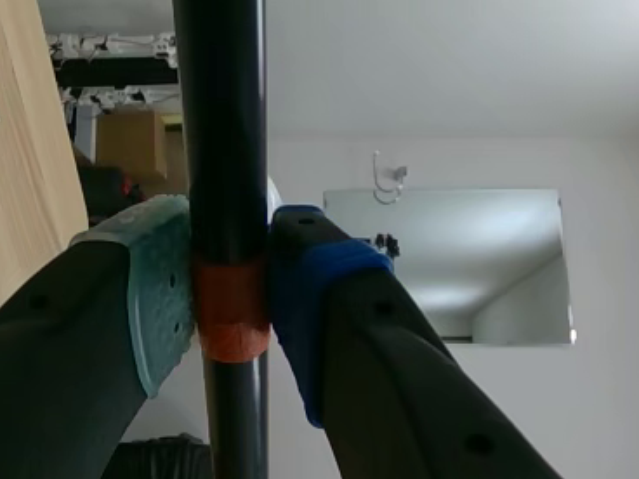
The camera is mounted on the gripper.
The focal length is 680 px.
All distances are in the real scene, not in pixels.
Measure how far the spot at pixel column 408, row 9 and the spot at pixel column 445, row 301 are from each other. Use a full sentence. The spot at pixel column 408, row 9 and the spot at pixel column 445, row 301 sit about 129 cm from each other.
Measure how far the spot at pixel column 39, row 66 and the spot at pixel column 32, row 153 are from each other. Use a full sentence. The spot at pixel column 39, row 66 and the spot at pixel column 32, row 153 sit about 8 cm from each other.
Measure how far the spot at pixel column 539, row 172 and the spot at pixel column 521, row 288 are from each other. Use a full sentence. The spot at pixel column 539, row 172 and the spot at pixel column 521, row 288 sit about 48 cm from each other.
